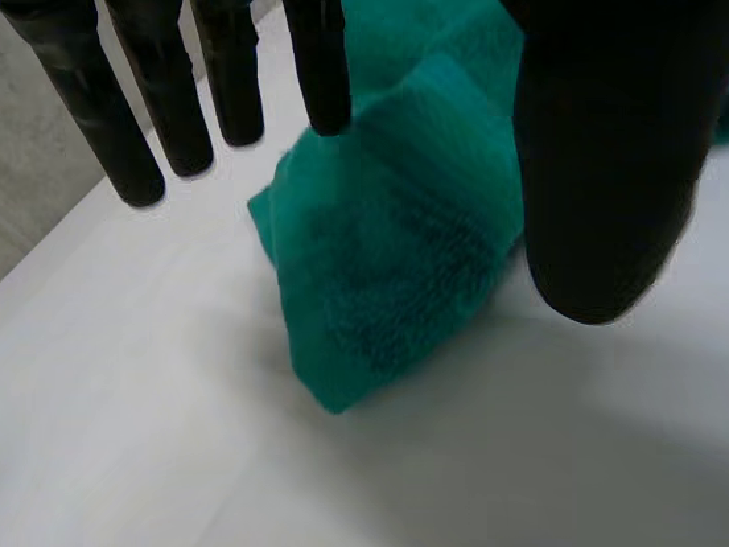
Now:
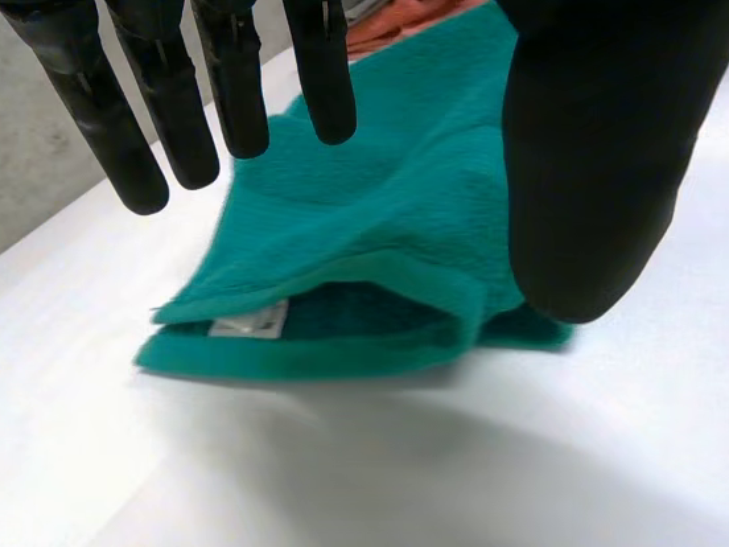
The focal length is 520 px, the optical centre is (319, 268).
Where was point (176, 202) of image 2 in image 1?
hidden
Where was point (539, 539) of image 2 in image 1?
out of view
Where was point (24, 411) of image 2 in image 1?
[139, 335]
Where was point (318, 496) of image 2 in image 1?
[532, 355]
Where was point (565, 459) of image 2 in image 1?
out of view
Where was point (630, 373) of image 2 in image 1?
out of view
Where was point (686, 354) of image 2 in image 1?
out of view
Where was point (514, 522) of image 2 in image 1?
out of view
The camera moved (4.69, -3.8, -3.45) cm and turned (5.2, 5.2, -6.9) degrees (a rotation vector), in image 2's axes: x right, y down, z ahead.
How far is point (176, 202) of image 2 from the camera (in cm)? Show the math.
Match in image 1: hidden, so can't triangulate
Depth ≈ 51.0 cm
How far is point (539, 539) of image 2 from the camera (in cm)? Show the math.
Match in image 1: out of view, so can't triangulate
Depth ≈ 15.6 cm
